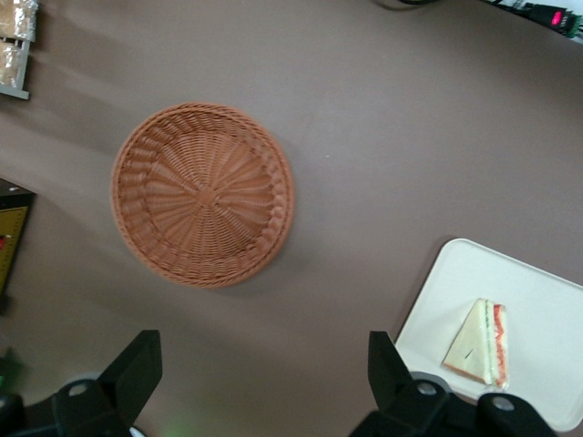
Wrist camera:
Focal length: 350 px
Report the depth difference of the surface at (92,264) with respect to the surface at (452,407). Give it in centimetres.
53.5 centimetres behind.
Report the depth difference of the surface at (377,304) with respect to the surface at (154,353). Give it in centimetres.
48.8 centimetres behind.
I'd like to know the distance between the surface at (452,407) and the surface at (92,264). Give it in centimetres.
That's roughly 67.4 centimetres.
Under 30 centimetres from the camera, the surface at (339,366)? True or false?
false
The surface at (339,366) and the surface at (400,140): distance? Give it in centimetres.
They're about 41.8 centimetres apart.
Give me the depth of the surface at (400,140). Give it in centimetres.
Depth: 58.6 centimetres.
What is the direct line distance between the surface at (136,327) and the surface at (154,353)? Give it in centimetres.
Straight line: 57.7 centimetres.
